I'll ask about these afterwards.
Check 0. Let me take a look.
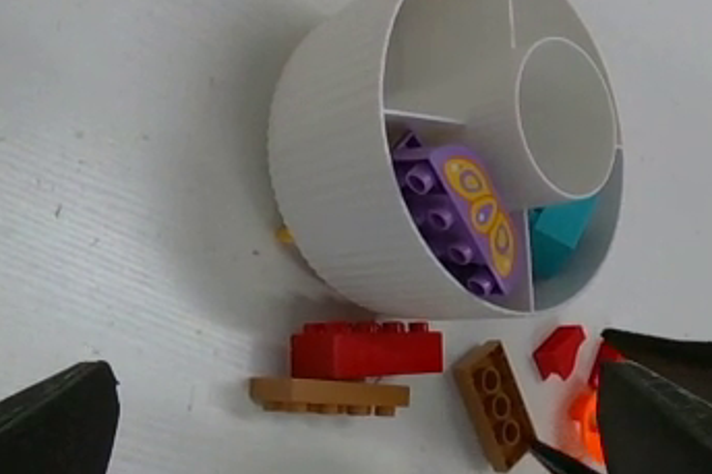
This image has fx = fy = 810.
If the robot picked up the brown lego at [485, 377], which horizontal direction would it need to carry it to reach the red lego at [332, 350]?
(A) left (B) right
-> A
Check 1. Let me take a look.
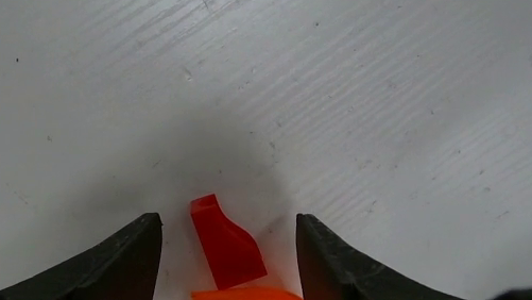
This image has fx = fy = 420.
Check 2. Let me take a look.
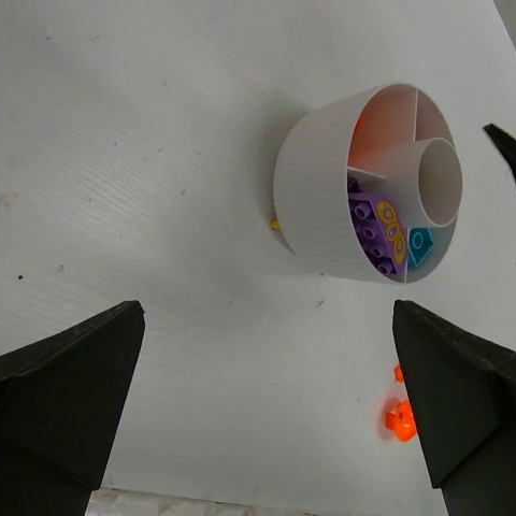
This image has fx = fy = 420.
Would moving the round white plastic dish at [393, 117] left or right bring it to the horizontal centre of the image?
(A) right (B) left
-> B
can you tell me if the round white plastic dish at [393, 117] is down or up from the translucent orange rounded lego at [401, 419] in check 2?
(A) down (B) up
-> B
